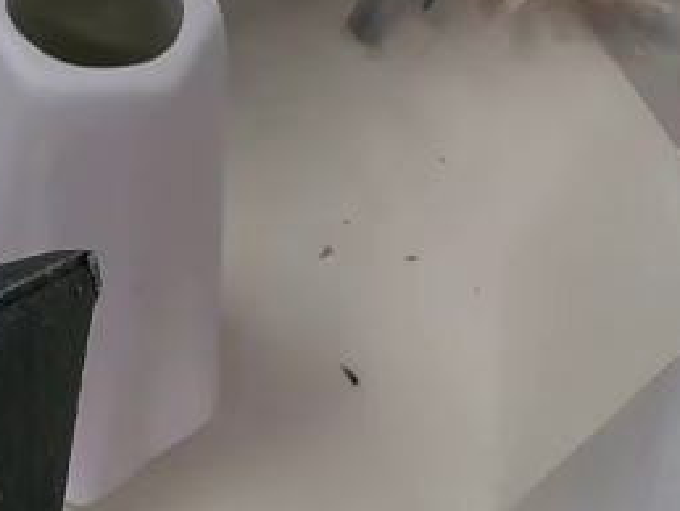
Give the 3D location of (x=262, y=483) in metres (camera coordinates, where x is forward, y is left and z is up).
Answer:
(0.311, 0.023, -0.067)

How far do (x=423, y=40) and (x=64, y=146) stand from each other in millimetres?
273

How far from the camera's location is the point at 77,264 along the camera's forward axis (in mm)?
103

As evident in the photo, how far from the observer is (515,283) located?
1.256 ft

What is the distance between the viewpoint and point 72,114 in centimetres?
18.1

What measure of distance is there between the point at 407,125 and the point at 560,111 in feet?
0.243

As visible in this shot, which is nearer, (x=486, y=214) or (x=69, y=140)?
(x=69, y=140)

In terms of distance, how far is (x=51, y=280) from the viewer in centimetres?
9.2

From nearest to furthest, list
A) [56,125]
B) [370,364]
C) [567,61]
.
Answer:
[56,125], [370,364], [567,61]

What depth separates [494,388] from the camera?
355 mm

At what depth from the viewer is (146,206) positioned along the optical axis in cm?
20.2

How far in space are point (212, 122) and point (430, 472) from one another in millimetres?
171

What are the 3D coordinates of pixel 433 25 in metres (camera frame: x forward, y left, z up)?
(0.444, -0.040, 0.100)

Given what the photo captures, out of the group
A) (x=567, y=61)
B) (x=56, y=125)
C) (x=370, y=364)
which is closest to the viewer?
(x=56, y=125)

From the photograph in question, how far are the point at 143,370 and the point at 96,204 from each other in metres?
0.058

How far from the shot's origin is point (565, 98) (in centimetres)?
44.6

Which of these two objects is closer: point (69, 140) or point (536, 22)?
point (69, 140)

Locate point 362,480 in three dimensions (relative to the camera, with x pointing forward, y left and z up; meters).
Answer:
(0.322, -0.007, -0.068)

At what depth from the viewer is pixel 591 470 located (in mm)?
266

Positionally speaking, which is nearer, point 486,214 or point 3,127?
point 3,127

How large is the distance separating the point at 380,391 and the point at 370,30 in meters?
0.165

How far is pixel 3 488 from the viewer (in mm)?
77
